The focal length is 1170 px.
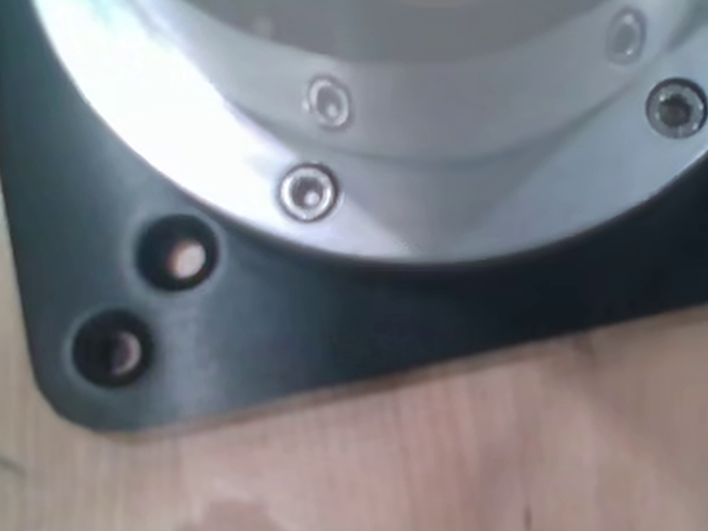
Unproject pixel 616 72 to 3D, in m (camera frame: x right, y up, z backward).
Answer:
(0.036, 0.026, -0.159)

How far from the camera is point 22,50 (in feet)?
0.621

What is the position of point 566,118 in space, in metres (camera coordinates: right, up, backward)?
(0.030, 0.021, -0.164)

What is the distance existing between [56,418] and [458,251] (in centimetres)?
6.8

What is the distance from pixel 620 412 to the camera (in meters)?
0.174

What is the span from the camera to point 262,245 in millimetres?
181

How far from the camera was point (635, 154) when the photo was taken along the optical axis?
165 millimetres

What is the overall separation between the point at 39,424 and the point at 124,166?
4.2 centimetres

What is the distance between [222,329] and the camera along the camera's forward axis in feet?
0.590

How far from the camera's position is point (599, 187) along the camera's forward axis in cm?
16.4

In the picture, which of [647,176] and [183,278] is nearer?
[647,176]

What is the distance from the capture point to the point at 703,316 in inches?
6.90

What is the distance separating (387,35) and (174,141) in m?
0.052

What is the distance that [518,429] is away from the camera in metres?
0.176

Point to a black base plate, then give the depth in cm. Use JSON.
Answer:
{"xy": [478, 299], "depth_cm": 17.6}

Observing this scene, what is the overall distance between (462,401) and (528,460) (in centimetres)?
1.3
